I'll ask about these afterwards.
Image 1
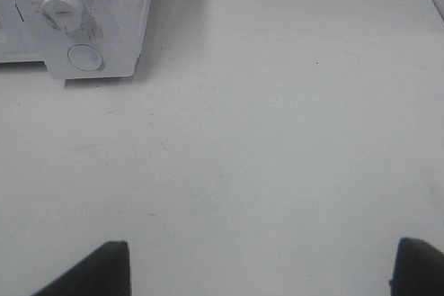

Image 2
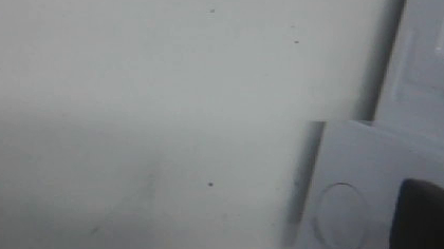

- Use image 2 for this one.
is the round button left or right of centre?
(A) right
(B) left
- (A) right
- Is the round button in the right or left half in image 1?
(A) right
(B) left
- (B) left
